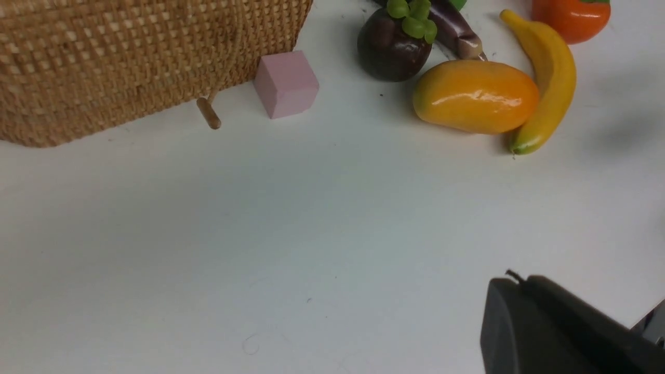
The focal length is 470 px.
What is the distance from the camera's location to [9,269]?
0.857 ft

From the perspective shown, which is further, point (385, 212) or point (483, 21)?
point (483, 21)

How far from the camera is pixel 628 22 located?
61.9 cm

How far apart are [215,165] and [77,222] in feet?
0.30

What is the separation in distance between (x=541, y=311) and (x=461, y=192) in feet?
1.01

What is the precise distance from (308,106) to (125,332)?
202 millimetres

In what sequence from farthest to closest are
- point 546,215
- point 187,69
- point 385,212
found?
point 546,215
point 385,212
point 187,69

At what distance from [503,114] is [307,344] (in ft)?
0.79

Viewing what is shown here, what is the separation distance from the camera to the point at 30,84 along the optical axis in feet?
0.81

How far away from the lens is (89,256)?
278mm

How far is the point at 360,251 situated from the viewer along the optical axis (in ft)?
1.11

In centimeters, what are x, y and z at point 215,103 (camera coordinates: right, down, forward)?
(-9.0, -6.7, 35.3)

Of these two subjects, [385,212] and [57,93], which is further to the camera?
[385,212]

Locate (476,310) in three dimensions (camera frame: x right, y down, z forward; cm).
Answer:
(10.5, 8.8, 35.0)

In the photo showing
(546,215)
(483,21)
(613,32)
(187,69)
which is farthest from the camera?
(613,32)

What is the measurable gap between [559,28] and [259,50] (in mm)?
341

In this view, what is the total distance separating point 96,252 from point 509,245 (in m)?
0.30

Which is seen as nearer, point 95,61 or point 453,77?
point 95,61

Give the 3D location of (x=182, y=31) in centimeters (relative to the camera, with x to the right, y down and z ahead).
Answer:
(-9.0, -9.6, 27.9)

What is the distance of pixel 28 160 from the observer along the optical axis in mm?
290

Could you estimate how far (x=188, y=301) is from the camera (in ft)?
0.94

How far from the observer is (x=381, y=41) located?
37.2 cm

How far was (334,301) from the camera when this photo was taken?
317 millimetres
